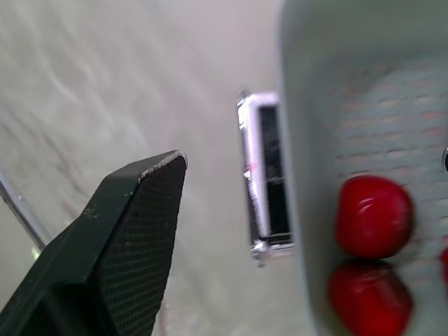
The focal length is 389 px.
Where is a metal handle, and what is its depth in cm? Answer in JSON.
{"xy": [256, 160], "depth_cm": 11.0}
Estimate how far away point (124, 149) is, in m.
0.161
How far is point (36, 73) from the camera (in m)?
0.167
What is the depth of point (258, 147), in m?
0.111
